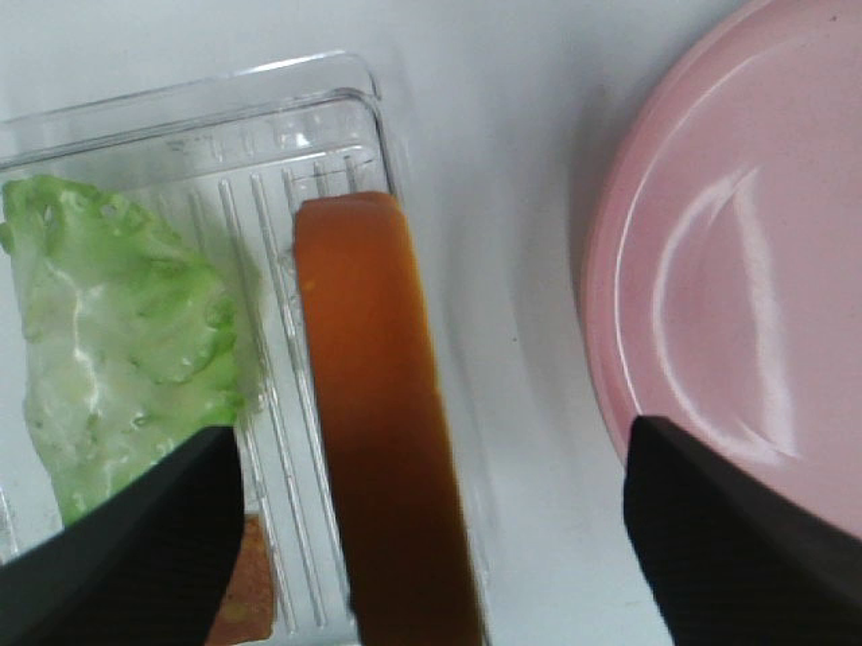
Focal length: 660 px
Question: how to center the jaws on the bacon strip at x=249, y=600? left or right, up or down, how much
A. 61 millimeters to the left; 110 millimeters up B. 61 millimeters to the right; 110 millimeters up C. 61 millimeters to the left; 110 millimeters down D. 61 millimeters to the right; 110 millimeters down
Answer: C. 61 millimeters to the left; 110 millimeters down

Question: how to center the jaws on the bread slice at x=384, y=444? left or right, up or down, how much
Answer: 6 millimeters to the left; 19 millimeters up

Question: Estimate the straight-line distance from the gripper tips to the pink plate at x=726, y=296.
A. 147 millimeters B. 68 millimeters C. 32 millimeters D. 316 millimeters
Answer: A. 147 millimeters

